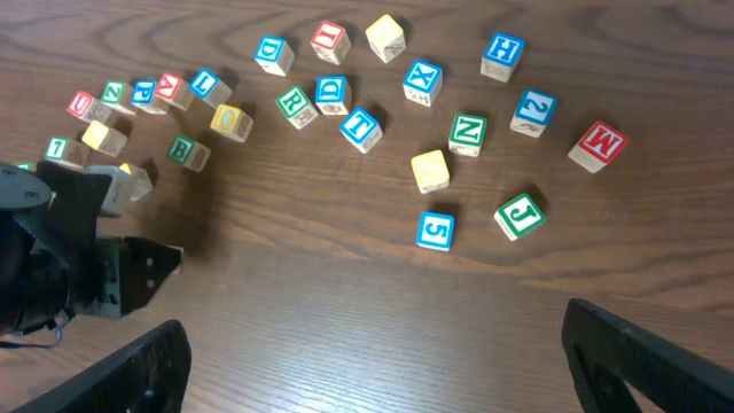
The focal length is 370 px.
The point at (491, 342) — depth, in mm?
339
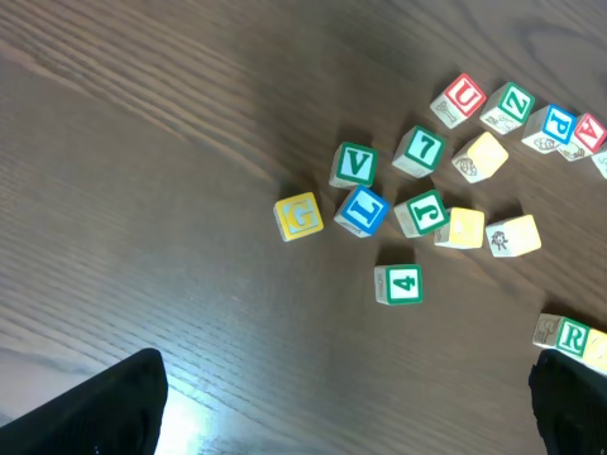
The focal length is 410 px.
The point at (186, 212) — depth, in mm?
334
